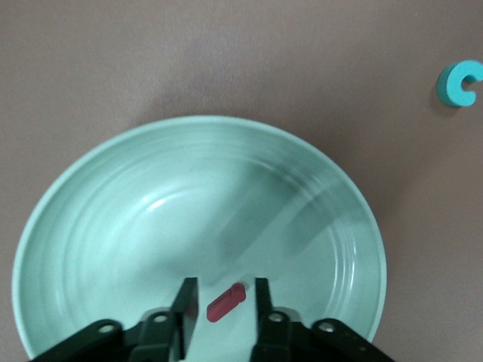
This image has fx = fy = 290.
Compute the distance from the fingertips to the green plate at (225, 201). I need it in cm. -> Around 5.3 centimetres to the green plate at (225, 201).
